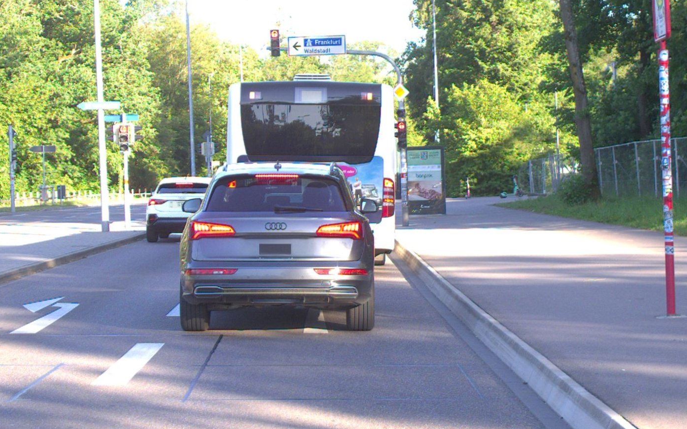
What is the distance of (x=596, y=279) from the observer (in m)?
20.9

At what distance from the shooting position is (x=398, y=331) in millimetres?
16641

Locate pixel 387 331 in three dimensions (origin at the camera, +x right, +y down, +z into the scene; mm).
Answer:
(425, 1119, 16338)

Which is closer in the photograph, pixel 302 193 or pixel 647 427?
pixel 647 427

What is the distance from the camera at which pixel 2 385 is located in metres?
12.3

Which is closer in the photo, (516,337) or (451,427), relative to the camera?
(451,427)

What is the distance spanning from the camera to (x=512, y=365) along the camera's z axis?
45.0ft

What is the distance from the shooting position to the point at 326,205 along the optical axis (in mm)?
15945

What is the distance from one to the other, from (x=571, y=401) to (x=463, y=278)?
11307mm

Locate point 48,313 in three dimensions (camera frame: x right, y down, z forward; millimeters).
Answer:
(-3286, 1092, 18839)

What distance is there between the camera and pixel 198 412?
11.1 m

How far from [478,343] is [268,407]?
4666 millimetres

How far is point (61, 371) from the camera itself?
43.2 ft

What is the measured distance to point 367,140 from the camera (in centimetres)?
2500

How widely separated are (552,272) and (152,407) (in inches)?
464

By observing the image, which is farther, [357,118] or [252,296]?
[357,118]

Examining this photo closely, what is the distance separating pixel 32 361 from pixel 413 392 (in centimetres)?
357

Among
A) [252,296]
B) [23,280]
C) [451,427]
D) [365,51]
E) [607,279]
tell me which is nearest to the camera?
[451,427]

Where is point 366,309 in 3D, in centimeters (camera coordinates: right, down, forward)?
(21, 90, 1612)

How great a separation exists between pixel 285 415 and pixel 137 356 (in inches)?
152

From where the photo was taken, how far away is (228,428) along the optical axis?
10.3 m

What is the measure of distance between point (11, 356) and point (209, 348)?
1783 mm

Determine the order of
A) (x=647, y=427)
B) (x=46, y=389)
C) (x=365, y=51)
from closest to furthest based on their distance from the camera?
(x=647, y=427) → (x=46, y=389) → (x=365, y=51)
